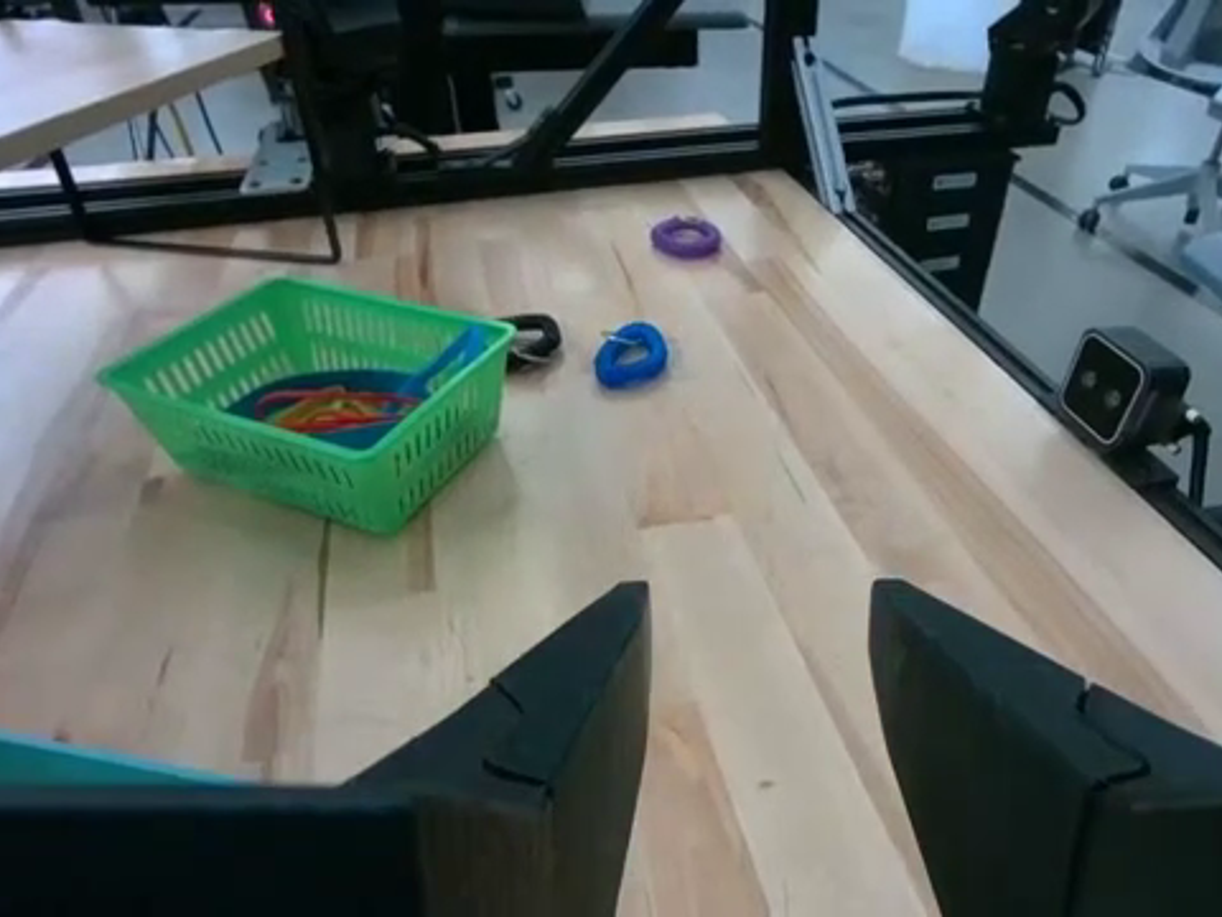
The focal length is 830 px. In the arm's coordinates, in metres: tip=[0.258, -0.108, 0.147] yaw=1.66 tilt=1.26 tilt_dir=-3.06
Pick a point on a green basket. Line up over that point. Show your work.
Green basket: at (301, 327)
Where the gripper would land: below the image
Error right in the image ≈ -0.219 m
Error up in the image ≈ 0.318 m
Image right, in the arm's axes = (cos(yaw), sin(yaw)) = (cos(1.66), sin(1.66)) = (-0.089, 0.996)
Image up, in the arm's axes = (-sin(yaw), cos(yaw)) = (-0.996, -0.089)
Move = error right * image right + error up * image up = -0.219 * (-0.089, 0.996) + 0.318 * (-0.996, -0.089) = (-0.297, -0.246) m
Target = tip + move = (0.258, -0.108) + (-0.297, -0.246) = (-0.039, -0.354) m
Distance to move = sqrt((-0.297)^2 + (-0.246)^2) = 0.386 m
Already lined up (within 0.02 m)? 0.386 >= 0.02, so no
